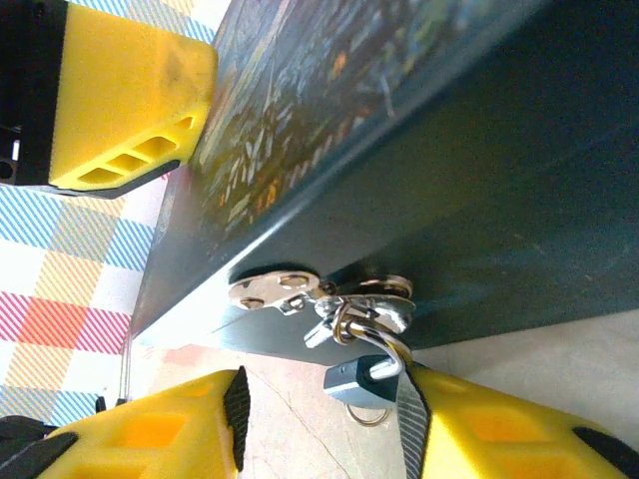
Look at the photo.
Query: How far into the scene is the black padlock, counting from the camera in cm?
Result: Roughly 10.5cm.
